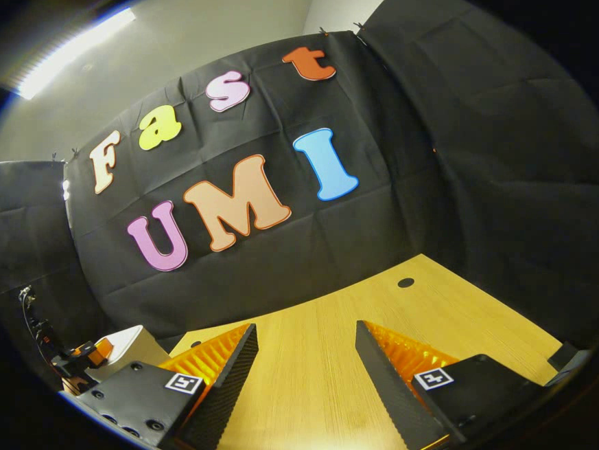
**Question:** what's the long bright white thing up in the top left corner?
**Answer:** a ceiling light

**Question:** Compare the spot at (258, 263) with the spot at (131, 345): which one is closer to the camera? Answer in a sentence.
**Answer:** Of the two, the spot at (258, 263) and the spot at (131, 345), the one nearest the camera is the spot at (131, 345).

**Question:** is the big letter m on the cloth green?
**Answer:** no, the m is orange.

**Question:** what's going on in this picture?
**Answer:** a gripper with two black and orange fingers is over a light wooden table, facing a black cloth backdrop with colorful letters that spell "fast umi".

